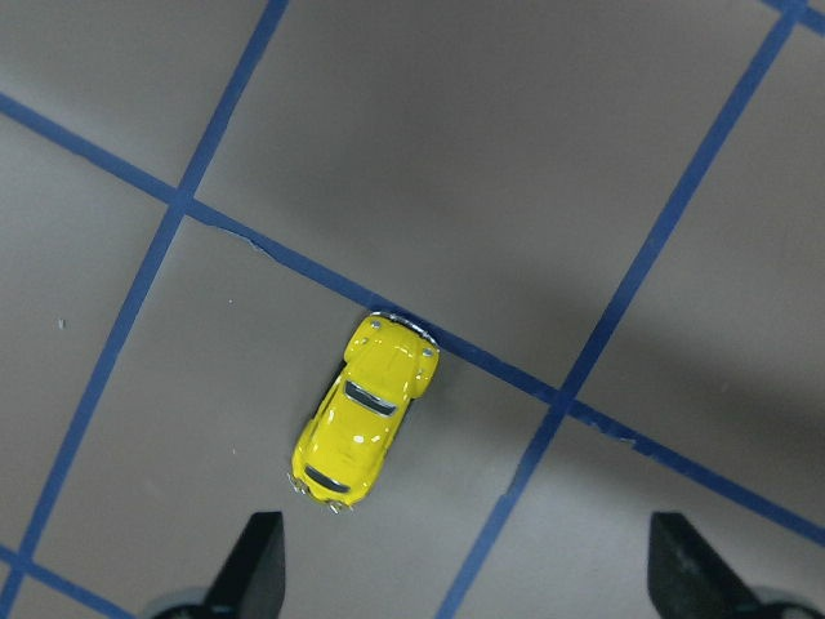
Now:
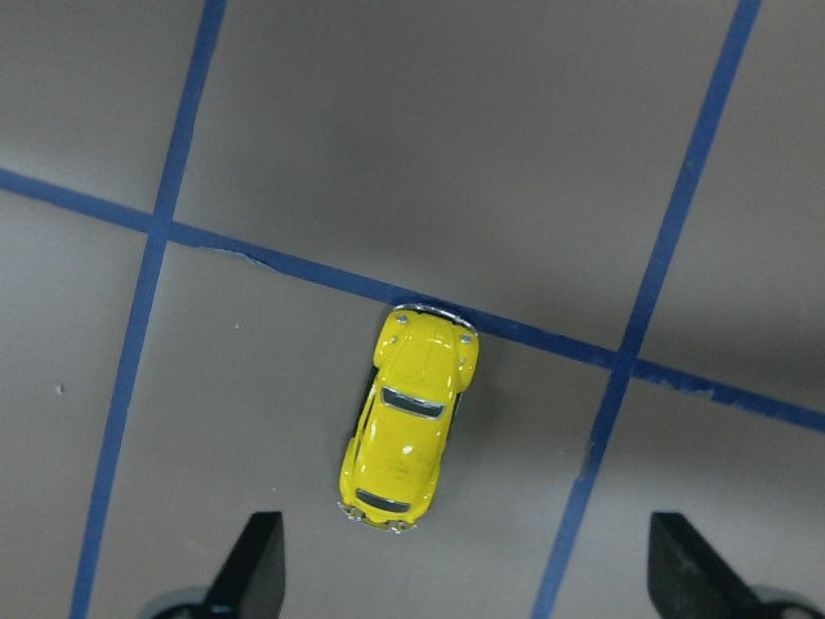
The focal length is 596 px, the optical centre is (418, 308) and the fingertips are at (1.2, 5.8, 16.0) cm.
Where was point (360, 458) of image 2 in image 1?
[314, 438]
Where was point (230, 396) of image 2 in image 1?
[211, 362]
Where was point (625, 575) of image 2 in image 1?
[529, 589]
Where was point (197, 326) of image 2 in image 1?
[195, 294]
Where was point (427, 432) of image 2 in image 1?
[377, 427]
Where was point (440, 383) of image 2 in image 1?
[397, 387]
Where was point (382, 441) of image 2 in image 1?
[336, 427]
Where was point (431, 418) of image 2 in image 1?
[383, 415]
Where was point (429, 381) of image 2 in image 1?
[389, 382]
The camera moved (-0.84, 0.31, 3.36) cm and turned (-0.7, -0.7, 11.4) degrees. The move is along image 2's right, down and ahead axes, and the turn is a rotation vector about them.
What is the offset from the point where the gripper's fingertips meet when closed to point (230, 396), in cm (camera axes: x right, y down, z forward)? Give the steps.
Same point in image 1: (211, 362)
Lens distortion: small
Corrected for the turn = (211, 362) rotated by (0.7, 0.7, -11.4) degrees = (233, 393)
Shift in x = 233 - 230 = 3 px, too small to triangulate
Depth ≈ 28.0 cm
Right of the camera = (x - centre x) * depth / focal length = (230 - 418) * 28.0 / 596 = -8.8 cm
Down from the camera = (y - centre y) * depth / focal length = (396 - 308) * 28.0 / 596 = 4.1 cm
From the fingertips = (right, down, depth) - fingertips = (-8.8, 4.1, 28.0) - (1.2, 5.8, 16.0) = (-10.0, -1.7, 12.0) cm
Between the fingers? no
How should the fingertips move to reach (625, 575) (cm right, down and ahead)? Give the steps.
Same point in image 1: (529, 589)
Lens distortion: small
Corrected for the turn = (529, 589) rotated by (0.7, 0.7, -11.4) degrees = (588, 553)
Shift in x = 588 - 625 = -37 px
Pixels from centre = 588 - 418 = 170 px
Depth = (focal length * move right - pixels from centre * move ahead) / shift = (596 * (-0.84) - 170 * 3.36) / (-37) = (-500.64 - 571.2) / (-37) = -1071.84 / (-37) = 29.0 cm
Right of the camera = (x - centre x) * depth / focal length = (625 - 418) * 29.0 / 596 = 10.1 cm
Down from the camera = (y - centre y) * depth / focal length = (575 - 308) * 29.0 / 596 = 13.0 cm
From the fingertips = (right, down, depth) - fingertips = (10.1, 13.0, 29.0) - (1.2, 5.8, 16.0) = (8.9, 7.2, 13.0) cm
Between the fingers? no
